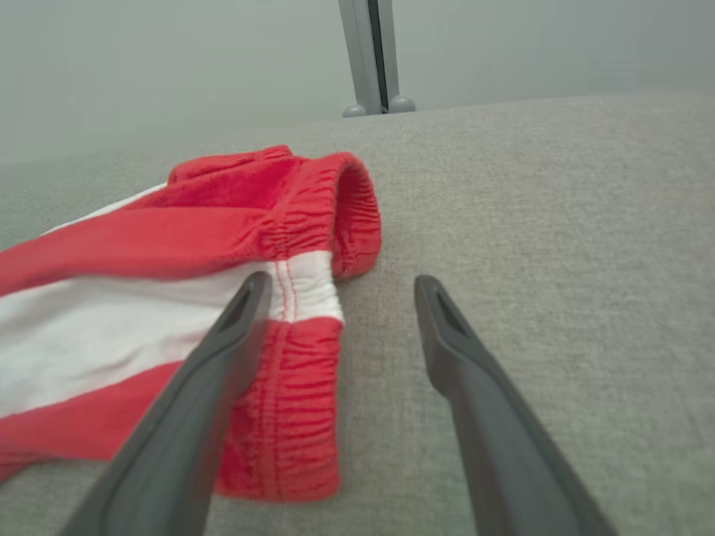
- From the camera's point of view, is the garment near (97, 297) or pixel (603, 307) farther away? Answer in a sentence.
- Pixel (603, 307) is farther.
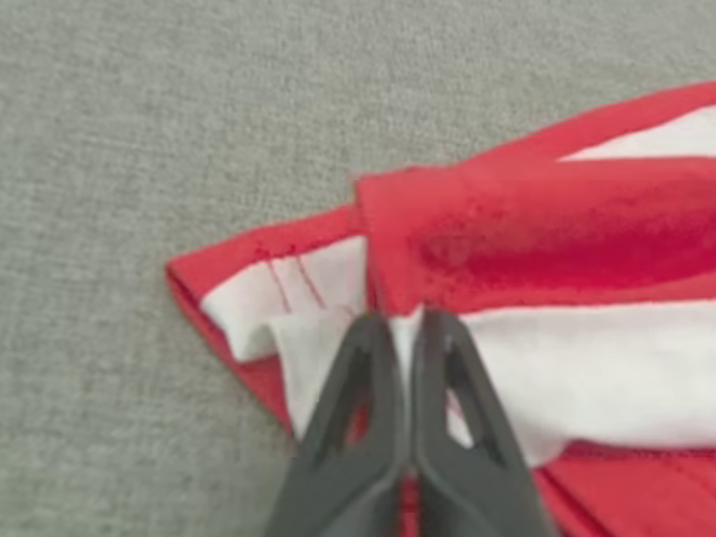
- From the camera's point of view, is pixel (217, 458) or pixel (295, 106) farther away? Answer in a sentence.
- Pixel (295, 106) is farther.
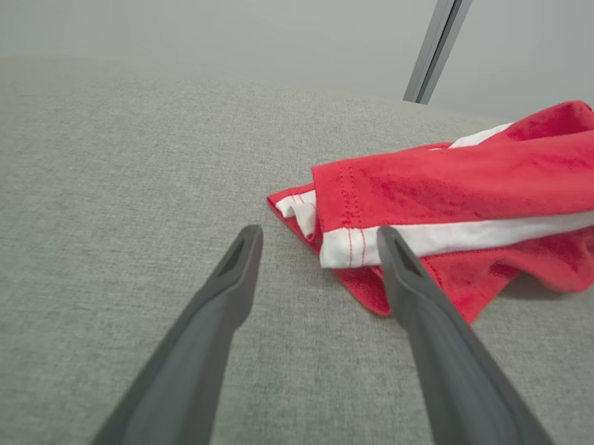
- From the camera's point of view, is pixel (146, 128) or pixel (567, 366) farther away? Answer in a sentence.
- Pixel (146, 128) is farther.
